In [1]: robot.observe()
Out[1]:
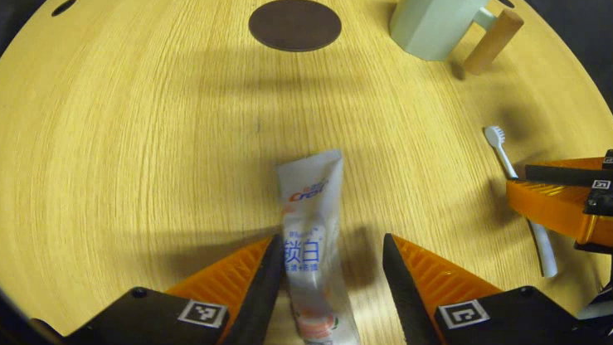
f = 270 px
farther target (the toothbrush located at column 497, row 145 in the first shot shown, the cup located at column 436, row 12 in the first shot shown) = The toothbrush
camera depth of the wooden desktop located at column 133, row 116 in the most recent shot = 0.17 meters
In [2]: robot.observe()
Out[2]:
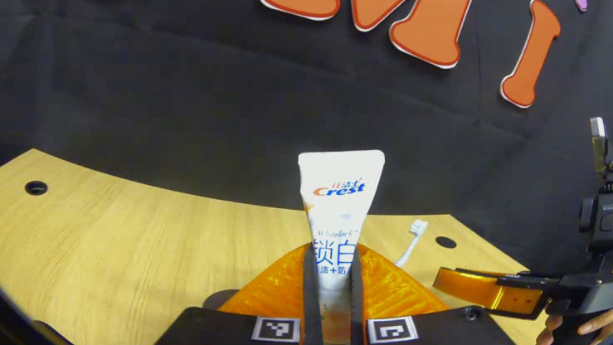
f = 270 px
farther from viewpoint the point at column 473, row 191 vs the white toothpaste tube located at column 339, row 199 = The point at column 473, row 191
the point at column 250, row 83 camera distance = 0.39 meters
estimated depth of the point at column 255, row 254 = 0.43 meters
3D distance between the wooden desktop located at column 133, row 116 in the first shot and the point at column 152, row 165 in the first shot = 0.05 meters
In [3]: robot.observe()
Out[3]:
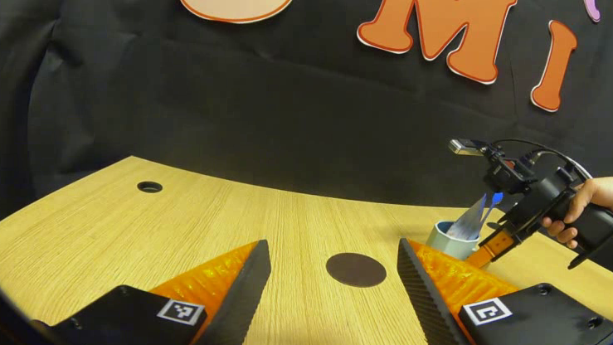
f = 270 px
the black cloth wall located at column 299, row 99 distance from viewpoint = 0.53 meters
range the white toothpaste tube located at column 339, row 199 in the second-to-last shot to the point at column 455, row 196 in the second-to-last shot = 0.62 meters
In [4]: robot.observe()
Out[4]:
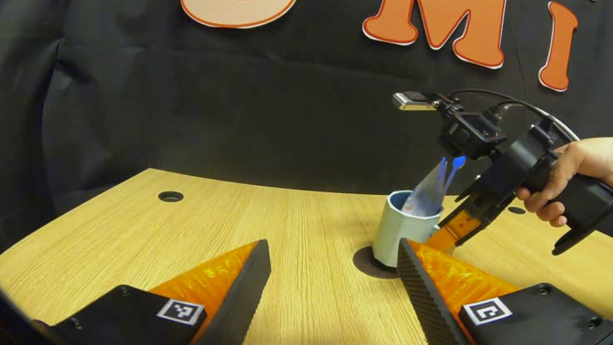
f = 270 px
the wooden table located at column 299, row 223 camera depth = 0.52 meters
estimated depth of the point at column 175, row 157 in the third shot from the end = 0.45 meters
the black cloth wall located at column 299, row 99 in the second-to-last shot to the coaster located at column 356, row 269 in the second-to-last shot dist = 0.39 meters
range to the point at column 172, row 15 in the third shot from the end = 0.29 meters
